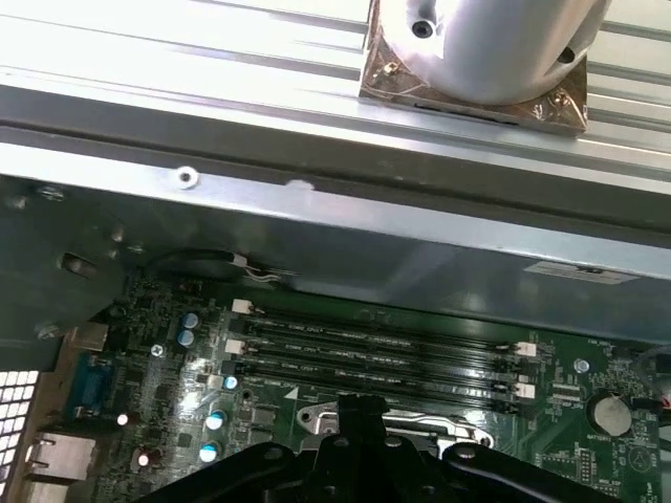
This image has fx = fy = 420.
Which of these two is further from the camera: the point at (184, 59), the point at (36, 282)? the point at (184, 59)
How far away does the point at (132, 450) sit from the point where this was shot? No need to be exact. 205 millimeters
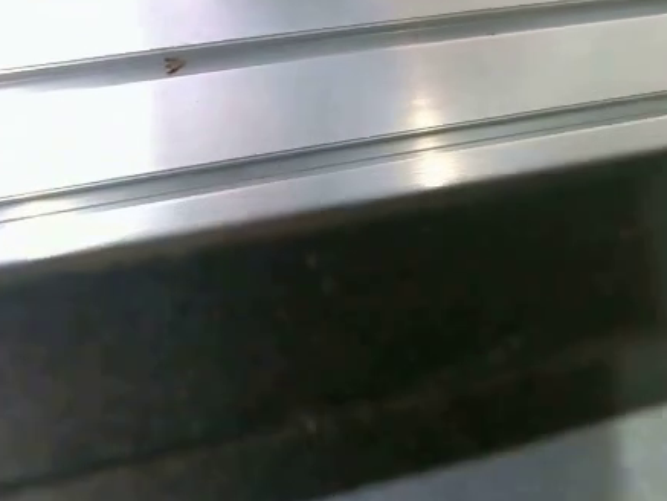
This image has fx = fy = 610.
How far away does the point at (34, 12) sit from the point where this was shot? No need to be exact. 185 millimeters
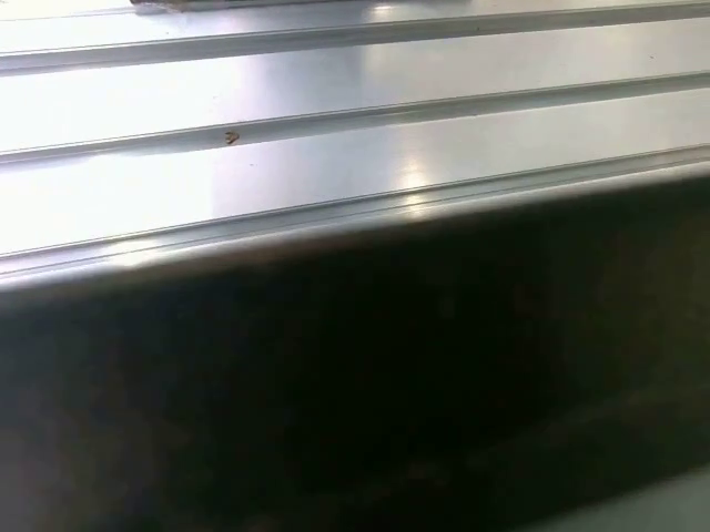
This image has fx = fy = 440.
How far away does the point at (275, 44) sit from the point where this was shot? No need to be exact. 184 millimeters
